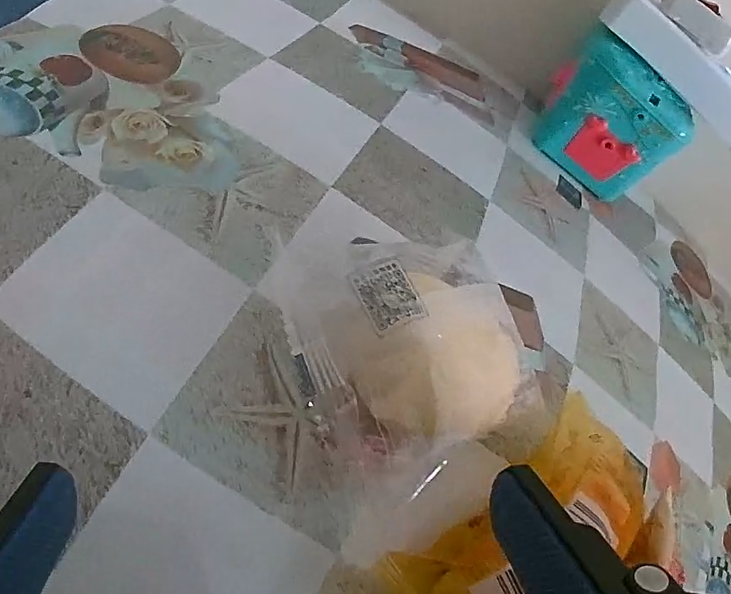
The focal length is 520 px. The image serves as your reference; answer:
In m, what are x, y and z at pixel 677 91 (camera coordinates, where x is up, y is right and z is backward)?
(0.123, 0.192, -0.255)

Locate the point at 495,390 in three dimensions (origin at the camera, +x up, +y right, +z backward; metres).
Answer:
(-0.026, 0.038, -0.146)

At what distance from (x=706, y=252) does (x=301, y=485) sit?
1.299 ft

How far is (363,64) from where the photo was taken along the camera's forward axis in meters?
0.279

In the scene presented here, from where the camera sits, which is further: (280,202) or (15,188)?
(280,202)

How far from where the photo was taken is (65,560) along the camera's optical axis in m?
0.108

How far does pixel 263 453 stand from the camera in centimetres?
15.0

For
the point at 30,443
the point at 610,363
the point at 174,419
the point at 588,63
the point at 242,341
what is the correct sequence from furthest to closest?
the point at 588,63
the point at 610,363
the point at 242,341
the point at 174,419
the point at 30,443

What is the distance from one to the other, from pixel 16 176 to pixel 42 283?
0.159 feet

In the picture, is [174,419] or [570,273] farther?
[570,273]

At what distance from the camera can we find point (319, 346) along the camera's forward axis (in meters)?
0.136

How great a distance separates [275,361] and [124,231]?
69 millimetres

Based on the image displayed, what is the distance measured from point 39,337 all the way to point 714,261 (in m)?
0.471

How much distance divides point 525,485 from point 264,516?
0.079 metres

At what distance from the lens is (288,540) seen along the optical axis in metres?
0.140

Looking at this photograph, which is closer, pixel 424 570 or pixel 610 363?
pixel 424 570

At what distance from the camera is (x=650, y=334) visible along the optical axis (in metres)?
0.276

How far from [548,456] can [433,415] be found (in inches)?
2.27

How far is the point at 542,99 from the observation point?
35.5 centimetres

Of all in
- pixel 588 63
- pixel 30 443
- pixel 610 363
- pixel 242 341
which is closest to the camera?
pixel 30 443

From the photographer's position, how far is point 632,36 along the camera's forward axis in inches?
9.83

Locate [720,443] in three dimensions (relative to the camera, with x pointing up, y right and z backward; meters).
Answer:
(-0.087, 0.232, -0.267)

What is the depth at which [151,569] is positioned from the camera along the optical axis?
0.388 ft
